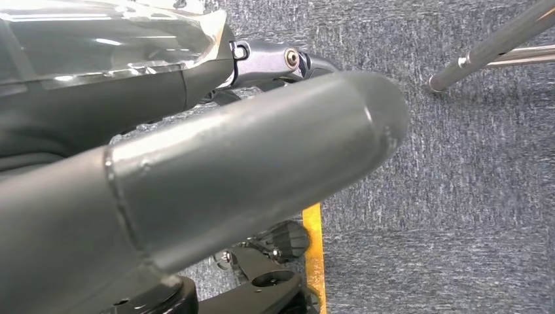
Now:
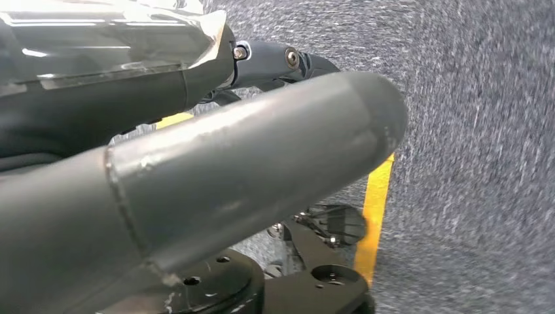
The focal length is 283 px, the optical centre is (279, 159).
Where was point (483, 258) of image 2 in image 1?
[407, 238]
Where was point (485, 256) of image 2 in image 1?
[408, 235]
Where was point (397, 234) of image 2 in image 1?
[337, 236]
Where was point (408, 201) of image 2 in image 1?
[339, 204]
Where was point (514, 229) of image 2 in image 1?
[422, 207]
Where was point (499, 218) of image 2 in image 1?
[410, 201]
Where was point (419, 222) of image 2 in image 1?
[352, 220]
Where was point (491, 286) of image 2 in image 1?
[418, 260]
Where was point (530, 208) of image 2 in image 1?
[428, 187]
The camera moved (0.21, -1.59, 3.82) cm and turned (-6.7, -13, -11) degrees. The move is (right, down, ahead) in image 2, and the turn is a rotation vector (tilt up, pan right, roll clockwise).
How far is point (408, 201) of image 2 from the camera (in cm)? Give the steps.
Same point in image 1: (339, 204)
Lens distortion: small
Corrected for the turn = (339, 204) rotated by (6.7, 13, 11) degrees = (402, 190)
Disparity in y = 190 - 201 = -11 px
Pixels from centre = 190 - 159 = 31 px
Depth = (focal length × move down - pixels from centre × move ahead) / disparity = (283 × (-1.59) - 31 × 3.82) / (-11) = (-449.97 - 118.42) / (-11) = -568.39 / (-11) = 51.7 cm
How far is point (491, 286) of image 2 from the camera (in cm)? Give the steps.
Same point in image 1: (418, 260)
Lens distortion: small
Corrected for the turn = (418, 260) rotated by (6.7, 13, 11) degrees = (478, 269)
Disparity in y = 269 - 286 = -17 px
Pixels from centre = 269 - 159 = 110 px
Depth = (focal length × move down - pixels from centre × move ahead) / disparity = (283 × (-1.59) - 110 × 3.82) / (-17) = (-449.97 - 420.2) / (-17) = -870.17 / (-17) = 51.2 cm
